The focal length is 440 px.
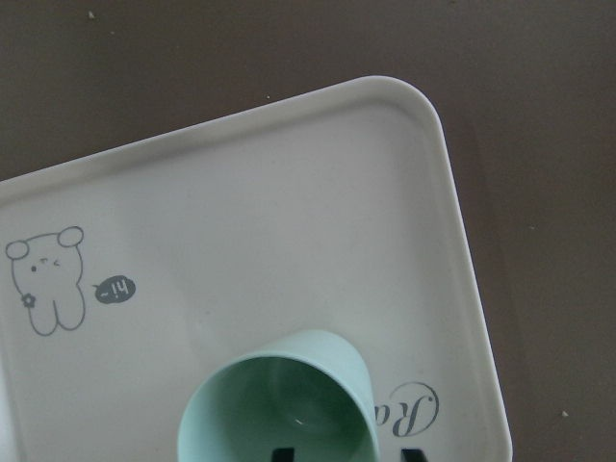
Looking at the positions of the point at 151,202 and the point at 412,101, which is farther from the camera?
the point at 151,202

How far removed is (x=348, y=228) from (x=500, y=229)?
0.076 meters

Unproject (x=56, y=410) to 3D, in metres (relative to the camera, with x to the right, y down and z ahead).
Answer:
(-0.160, 0.114, 0.280)

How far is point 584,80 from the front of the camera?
0.214 meters

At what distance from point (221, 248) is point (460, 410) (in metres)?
0.153

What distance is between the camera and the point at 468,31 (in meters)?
0.226

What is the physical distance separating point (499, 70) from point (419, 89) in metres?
0.040

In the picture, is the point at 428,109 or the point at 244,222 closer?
the point at 428,109

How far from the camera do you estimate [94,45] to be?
27.4 centimetres

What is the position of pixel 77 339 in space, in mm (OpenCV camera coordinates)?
(-144, 68, 276)

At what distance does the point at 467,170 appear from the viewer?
22.7cm

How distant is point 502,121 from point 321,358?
14.7cm

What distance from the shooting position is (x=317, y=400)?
0.238 metres

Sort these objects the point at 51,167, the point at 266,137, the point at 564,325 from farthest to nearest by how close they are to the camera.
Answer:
the point at 51,167 → the point at 266,137 → the point at 564,325

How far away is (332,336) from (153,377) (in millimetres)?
113

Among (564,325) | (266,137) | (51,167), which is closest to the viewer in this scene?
(564,325)

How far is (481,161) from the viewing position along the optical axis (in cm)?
22.5

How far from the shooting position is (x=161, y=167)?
26.3 cm

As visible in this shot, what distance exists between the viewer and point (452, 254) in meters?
0.226

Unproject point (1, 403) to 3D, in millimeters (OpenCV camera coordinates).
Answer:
(-199, 113, 287)

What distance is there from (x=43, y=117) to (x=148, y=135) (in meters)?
0.076

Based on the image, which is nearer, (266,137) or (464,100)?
(464,100)

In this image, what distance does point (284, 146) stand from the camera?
0.808ft
